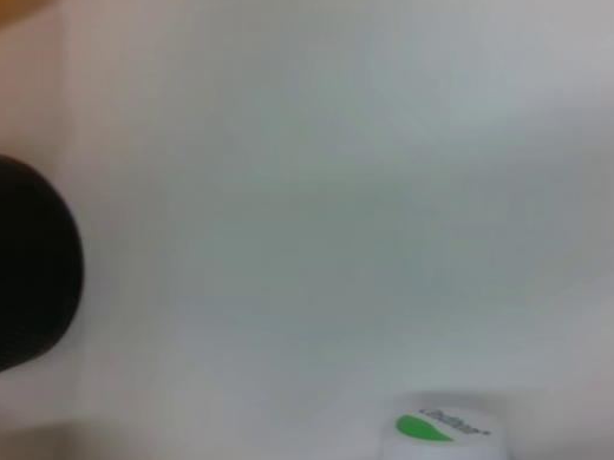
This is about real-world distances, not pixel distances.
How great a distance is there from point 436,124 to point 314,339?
0.076 m

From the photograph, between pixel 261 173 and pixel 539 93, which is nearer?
pixel 539 93

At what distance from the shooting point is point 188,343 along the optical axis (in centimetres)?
24.3

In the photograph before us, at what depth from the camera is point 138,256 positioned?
0.247 metres

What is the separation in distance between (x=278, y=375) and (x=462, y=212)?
0.079m

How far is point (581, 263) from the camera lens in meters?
0.200

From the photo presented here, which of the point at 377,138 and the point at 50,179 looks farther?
the point at 50,179

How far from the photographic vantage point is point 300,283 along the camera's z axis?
228 mm

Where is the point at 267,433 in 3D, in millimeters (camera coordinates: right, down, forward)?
(-13, 67, 237)

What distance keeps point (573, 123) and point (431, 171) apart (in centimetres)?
4.0

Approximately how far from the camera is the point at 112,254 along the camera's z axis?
250 millimetres

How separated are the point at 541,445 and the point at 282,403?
79 millimetres

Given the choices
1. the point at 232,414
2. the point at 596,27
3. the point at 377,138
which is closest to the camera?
the point at 596,27

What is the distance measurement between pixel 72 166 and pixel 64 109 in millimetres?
20

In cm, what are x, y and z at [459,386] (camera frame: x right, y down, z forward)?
(4.5, 4.6, 21.4)

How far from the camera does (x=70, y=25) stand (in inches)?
9.73

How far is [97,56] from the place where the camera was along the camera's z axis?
24.4cm

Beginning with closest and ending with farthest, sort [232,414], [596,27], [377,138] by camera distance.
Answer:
[596,27], [377,138], [232,414]

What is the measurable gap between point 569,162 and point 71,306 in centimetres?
16.9

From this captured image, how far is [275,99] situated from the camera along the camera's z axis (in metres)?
0.224

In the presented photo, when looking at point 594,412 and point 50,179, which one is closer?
point 594,412

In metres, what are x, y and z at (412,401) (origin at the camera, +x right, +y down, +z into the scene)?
(0.032, 0.052, 0.219)

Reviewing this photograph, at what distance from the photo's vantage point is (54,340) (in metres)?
0.256
